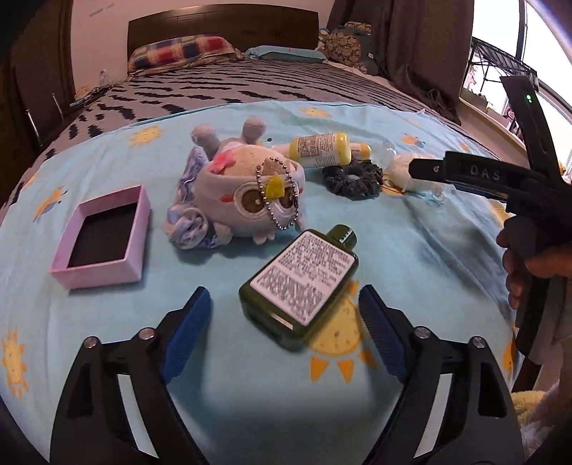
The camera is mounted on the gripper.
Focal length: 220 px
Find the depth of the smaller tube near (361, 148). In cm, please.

The depth is 23 cm.

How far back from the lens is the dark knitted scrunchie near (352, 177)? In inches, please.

That's 8 in.

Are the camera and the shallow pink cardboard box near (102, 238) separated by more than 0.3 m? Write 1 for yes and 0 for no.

0

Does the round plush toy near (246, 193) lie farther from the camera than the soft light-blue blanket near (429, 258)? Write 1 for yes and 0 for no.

0

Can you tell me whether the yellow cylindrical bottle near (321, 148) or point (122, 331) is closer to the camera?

Point (122, 331) is closer to the camera.

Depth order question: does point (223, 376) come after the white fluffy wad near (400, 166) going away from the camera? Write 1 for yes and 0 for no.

0

